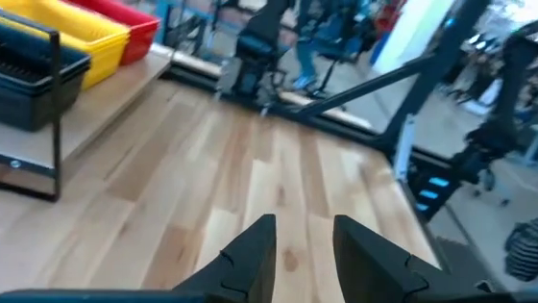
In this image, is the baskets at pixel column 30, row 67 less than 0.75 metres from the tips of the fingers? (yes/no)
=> yes
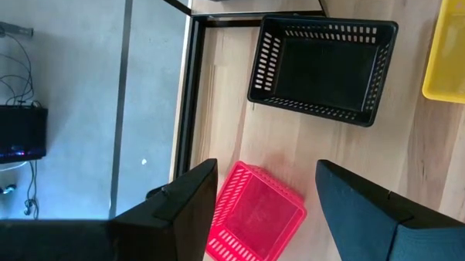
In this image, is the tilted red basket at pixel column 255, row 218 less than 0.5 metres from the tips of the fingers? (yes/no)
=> yes
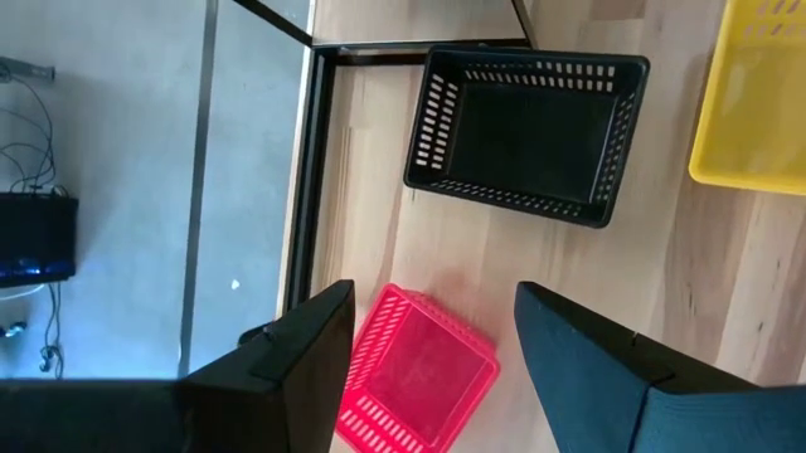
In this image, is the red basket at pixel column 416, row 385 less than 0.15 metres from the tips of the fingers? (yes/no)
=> no
